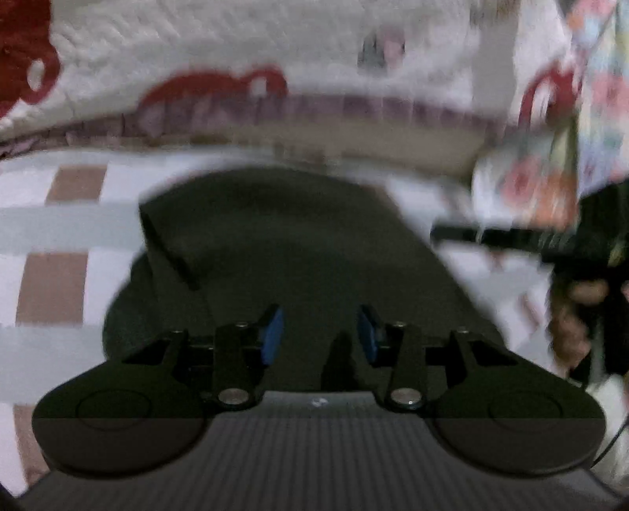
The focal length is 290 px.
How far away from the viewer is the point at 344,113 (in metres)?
0.38

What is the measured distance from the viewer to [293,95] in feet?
1.11

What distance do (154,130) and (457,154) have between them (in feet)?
1.68

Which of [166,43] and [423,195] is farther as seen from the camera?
[423,195]

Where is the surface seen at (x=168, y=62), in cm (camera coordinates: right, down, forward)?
(-16.2, -20.4, 25.0)

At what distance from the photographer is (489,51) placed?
321mm

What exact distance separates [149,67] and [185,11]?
0.248ft

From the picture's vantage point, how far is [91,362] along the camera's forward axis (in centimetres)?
15.6

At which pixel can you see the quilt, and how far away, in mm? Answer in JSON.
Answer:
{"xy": [197, 47], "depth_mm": 248}

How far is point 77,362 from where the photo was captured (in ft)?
0.49

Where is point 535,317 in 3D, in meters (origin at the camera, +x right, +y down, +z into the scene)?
(0.410, 0.131, 0.422)

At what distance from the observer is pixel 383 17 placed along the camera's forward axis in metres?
0.27

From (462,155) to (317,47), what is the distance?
0.36 meters

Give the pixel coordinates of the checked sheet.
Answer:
(59, 236)

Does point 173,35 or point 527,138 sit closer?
point 173,35

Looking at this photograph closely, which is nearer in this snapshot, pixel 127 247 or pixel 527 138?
pixel 127 247

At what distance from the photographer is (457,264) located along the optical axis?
0.39 m

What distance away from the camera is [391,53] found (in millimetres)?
317

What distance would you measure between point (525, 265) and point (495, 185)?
0.628 feet

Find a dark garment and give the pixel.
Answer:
(291, 244)
